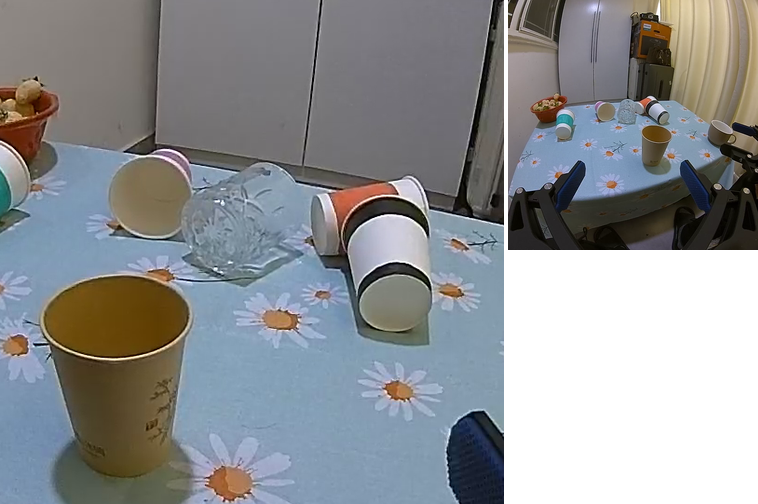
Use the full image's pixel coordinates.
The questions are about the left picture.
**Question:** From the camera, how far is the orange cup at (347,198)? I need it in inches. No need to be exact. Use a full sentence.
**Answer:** From where the picture was taken, the orange cup at (347,198) is about 19 in away.

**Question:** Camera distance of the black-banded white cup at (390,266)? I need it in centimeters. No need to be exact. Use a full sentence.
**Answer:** The black-banded white cup at (390,266) is at a depth of 39 cm.

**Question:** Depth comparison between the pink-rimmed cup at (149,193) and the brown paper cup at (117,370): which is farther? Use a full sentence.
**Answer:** Of the pink-rimmed cup at (149,193) and the brown paper cup at (117,370), the more remote from the camera is the pink-rimmed cup.

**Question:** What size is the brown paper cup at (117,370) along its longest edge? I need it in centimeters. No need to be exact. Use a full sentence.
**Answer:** The longest side of the brown paper cup at (117,370) is approximately 10 cm.

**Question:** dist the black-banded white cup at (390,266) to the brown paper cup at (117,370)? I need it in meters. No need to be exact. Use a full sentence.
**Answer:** The black-banded white cup at (390,266) and the brown paper cup at (117,370) sit about 0.23 m from each other.

